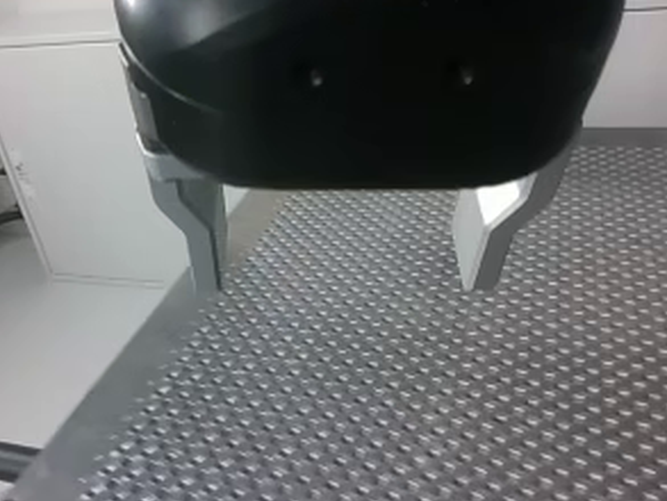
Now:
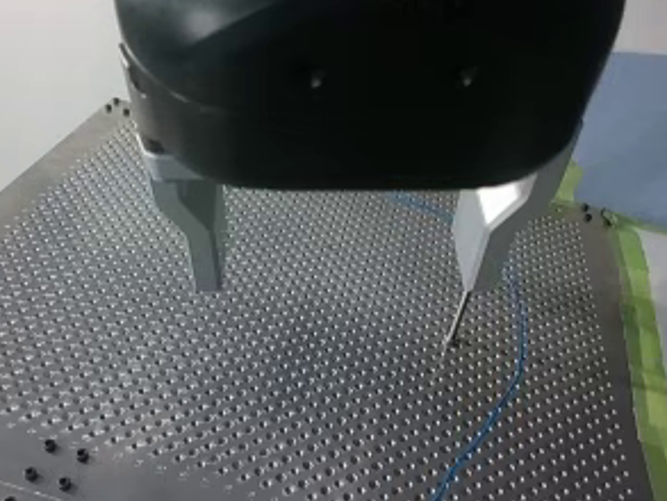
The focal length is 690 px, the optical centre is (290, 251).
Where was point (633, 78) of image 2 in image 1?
out of view
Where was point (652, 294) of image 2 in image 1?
out of view
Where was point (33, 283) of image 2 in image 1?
[265, 351]
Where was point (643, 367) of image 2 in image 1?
out of view
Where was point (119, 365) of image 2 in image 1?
[412, 448]
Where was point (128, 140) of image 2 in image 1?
hidden
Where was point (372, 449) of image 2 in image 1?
out of view
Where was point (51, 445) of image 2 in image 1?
out of view
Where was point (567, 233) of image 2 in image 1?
out of view
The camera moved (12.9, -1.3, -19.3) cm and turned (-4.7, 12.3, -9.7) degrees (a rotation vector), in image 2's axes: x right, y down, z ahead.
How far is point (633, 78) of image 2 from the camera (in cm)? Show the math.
Same point in image 1: out of view, so can't triangulate
Depth ≈ 136.1 cm
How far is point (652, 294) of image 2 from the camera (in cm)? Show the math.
Same point in image 1: out of view, so can't triangulate
Depth ≈ 92.1 cm
